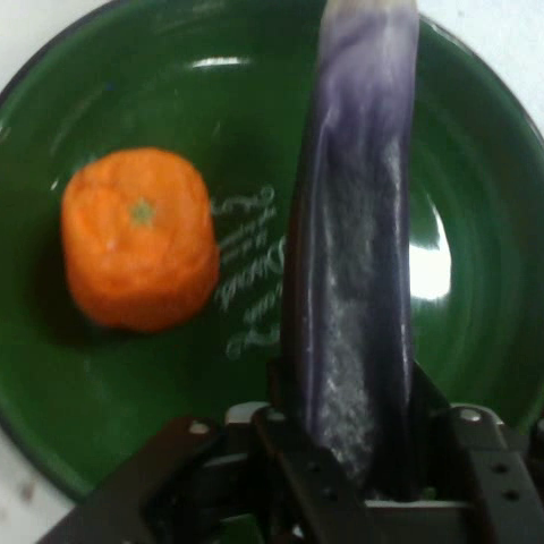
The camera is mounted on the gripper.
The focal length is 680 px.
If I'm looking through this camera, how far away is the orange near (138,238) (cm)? 21.8cm
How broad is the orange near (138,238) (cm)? 5.0cm
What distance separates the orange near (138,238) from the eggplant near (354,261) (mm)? 81mm
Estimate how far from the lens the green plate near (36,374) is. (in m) 0.241m
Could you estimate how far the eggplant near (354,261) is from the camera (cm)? 16.3cm
